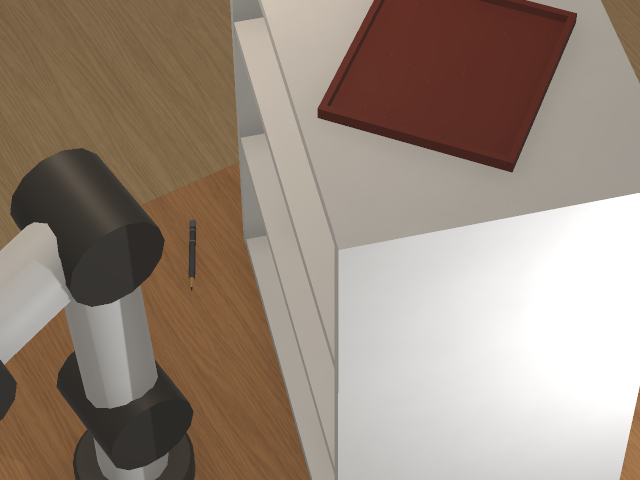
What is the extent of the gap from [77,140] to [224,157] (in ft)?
0.851

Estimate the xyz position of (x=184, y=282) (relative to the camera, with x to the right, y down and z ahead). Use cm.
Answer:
(-16.7, 5.2, 240.1)

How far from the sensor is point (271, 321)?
2344 mm

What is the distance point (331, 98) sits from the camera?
178.6 centimetres

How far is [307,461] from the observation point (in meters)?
2.220

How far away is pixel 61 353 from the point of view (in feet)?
7.660

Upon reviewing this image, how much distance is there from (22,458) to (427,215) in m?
0.739

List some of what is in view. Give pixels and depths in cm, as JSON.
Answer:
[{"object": "pencil", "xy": [192, 252], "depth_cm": 242.0}]

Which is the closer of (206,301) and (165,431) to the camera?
(165,431)

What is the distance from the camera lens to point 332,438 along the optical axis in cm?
201.5

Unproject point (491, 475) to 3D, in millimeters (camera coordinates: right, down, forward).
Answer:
(180, 247, 2046)

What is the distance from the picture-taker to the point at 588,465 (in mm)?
2078

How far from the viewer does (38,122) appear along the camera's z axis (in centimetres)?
340.7

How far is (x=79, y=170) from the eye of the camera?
1847 millimetres

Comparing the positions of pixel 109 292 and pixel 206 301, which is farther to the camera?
pixel 206 301

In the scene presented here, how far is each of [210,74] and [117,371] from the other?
5.055ft

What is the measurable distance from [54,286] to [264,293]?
0.582 meters

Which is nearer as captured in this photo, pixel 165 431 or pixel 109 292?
pixel 109 292
